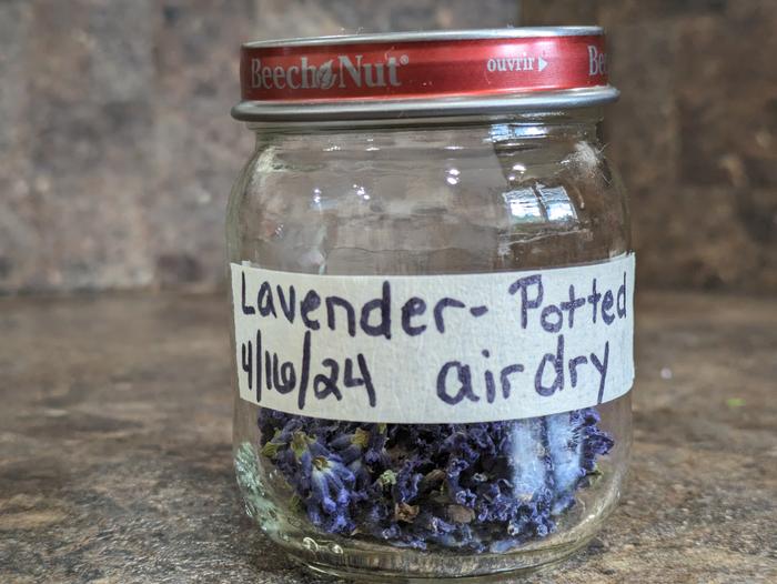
distance from camera to the handwritten label, in centimetres? No need to be exact. Answer in JSON.
Answer:
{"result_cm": 23}
distance from camera to the jar lid at pixel x=422, y=73, in centimetres? No need to be exact. Answer in JSON.
Answer:
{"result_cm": 22}
distance from camera to the silver lid rim at pixel x=422, y=106, in centimetres? No need to be exact. Answer in JSON.
Answer:
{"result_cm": 22}
distance from camera to the spot at x=323, y=341, in centimetres? No need to be exact. Answer in JSON.
Answer:
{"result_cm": 23}
distance from camera to the spot at x=343, y=193, in centimetres? No need to be exact. Answer in JSON.
Answer:
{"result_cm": 24}
distance from camera to the spot at x=472, y=109, in centimetres? No need to be exact. Answer in JSON.
Answer:
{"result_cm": 23}
What's the camera depth reading for the spot at x=271, y=240, in centimetres? No need to be exact. Answer in JSON.
Answer:
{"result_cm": 25}
What's the distance between the handwritten label at pixel x=435, y=344 and the silver lid rim at pixel x=422, y=106, in centimetres? No need to be exact. Answer in JSON.
Answer:
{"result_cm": 4}
